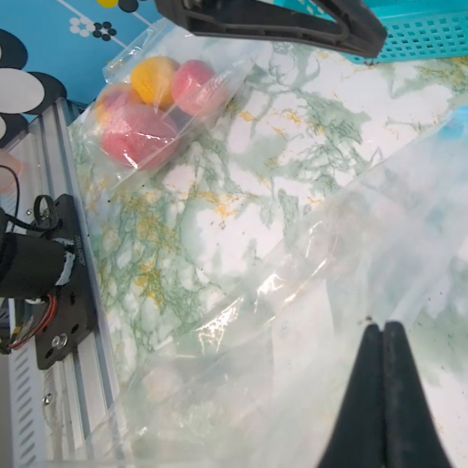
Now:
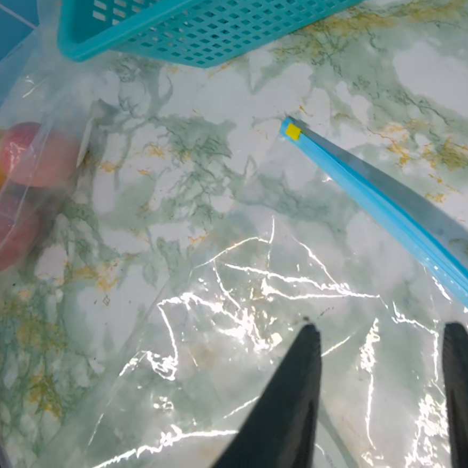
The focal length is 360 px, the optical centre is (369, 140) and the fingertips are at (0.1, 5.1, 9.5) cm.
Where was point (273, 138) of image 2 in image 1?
[403, 140]
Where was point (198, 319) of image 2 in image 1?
[305, 268]
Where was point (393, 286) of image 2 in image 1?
out of view
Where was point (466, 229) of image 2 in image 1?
out of view
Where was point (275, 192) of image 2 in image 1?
[395, 185]
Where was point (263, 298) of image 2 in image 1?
[370, 272]
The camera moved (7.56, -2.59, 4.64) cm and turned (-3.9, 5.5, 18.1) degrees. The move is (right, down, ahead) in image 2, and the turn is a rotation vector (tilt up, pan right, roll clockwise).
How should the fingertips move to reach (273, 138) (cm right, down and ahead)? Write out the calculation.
Match in image 1: (403, 140)
Lens distortion: small
Corrected for the turn = (403, 140) rotated by (3.9, -5.5, -18.1) degrees = (363, 111)
Disparity in x = 363 - 273 = 90 px
Pixels from centre = 363 - 369 = -6 px
Depth = (focal length * move right - pixels from centre * move ahead) / disparity = (360 * 7.56 - (-6) * 4.64) / 90 = (2721.6 - (-27.84)) / 90 = 2749.44 / 90 = 30.5 cm
Right of the camera = (x - centre x) * depth / focal length = (273 - 369) * 30.5 / 360 = -8.1 cm
Down from the camera = (y - centre y) * depth / focal length = (138 - 140) * 30.5 / 360 = -0.2 cm
Offset = (right, down, depth) - fingertips = (-8.1, -0.2, 30.5) - (0.1, 5.1, 9.5) = (-8.2, -5.3, 21.0) cm
Between the fingers? no
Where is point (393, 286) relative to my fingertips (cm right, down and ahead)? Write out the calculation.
Match in image 1: out of view, so can't triangulate
Depth ~ 23.7 cm
Right of the camera ~ 1.6 cm
Down from the camera ~ 9.0 cm
Offset = (right, down, depth) - fingertips = (1.6, 9.0, 23.7) - (0.1, 5.1, 9.5) = (1.5, 3.9, 14.2) cm
Between the fingers? no
